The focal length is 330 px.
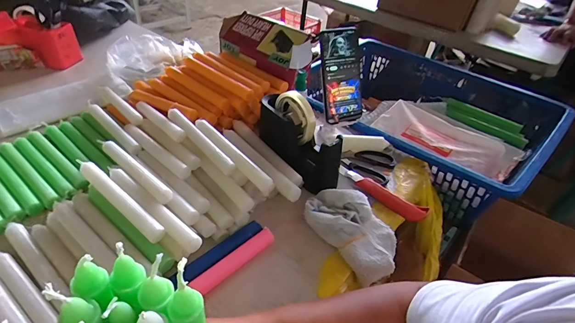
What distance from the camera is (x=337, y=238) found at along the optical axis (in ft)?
1.556

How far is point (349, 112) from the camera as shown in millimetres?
620

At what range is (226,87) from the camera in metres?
0.646

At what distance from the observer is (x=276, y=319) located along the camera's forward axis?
343mm

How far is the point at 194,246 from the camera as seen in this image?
1.371ft

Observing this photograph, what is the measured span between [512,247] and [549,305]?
0.788 m

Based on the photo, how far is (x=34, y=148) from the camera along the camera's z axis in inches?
23.10

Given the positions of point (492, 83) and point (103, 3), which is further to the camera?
point (103, 3)

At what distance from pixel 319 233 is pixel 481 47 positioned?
1.170 metres

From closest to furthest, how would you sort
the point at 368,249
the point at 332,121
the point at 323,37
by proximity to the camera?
the point at 368,249 < the point at 323,37 < the point at 332,121

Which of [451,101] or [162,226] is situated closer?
[162,226]

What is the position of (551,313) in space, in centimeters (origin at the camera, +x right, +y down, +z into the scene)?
(17.5, 10.1, 22.1)

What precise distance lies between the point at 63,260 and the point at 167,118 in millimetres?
280

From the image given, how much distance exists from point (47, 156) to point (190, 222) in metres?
0.316

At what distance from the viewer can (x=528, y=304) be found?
23.5cm

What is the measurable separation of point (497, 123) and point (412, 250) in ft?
1.502

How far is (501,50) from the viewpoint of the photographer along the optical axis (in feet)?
4.208

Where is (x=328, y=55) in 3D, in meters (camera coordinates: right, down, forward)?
(0.071, -0.186, 0.583)

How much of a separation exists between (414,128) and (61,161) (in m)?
0.712

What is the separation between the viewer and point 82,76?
2.720 ft

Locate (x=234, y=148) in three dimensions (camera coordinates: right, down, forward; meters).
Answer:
(-0.083, -0.020, 0.527)

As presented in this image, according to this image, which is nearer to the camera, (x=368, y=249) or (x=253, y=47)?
(x=368, y=249)

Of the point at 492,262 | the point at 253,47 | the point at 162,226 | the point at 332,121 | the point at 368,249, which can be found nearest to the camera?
the point at 162,226
